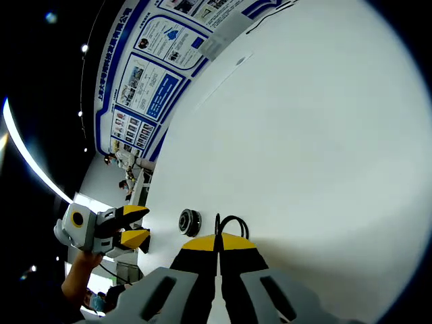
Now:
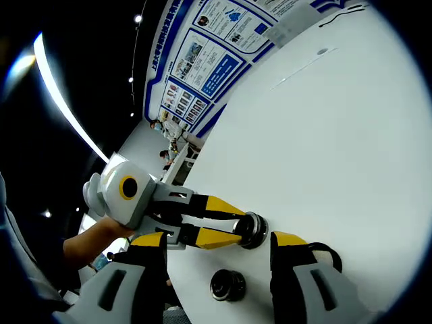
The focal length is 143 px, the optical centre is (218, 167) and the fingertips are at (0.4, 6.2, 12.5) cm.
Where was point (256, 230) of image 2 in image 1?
[190, 220]
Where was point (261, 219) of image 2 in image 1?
[194, 212]
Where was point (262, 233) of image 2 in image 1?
[196, 222]
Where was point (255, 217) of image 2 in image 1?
[189, 211]
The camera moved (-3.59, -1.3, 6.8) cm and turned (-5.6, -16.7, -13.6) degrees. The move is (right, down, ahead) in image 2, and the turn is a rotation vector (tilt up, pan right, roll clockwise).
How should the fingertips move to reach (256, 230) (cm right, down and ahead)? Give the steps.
In image 1: (190, 220)
Lens distortion: too large to triangulate
Depth by eye ≈ 13.3 cm
Right of the camera ≈ 3.9 cm
Down from the camera ≈ 6.5 cm
From the fingertips = (right, down, depth) - fingertips = (3.9, 6.5, 13.3) - (0.4, 6.2, 12.5) = (3.5, 0.3, 0.8) cm
Between the fingers? maybe
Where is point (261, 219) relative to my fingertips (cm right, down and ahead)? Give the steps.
In image 1: (194, 212)
Lens distortion: too large to triangulate
Depth by eye ≈ 14.2 cm
Right of the camera ≈ 4.6 cm
Down from the camera ≈ 5.7 cm
From the fingertips = (right, down, depth) - fingertips = (4.6, 5.7, 14.2) - (0.4, 6.2, 12.5) = (4.2, -0.5, 1.7) cm
Between the fingers? no
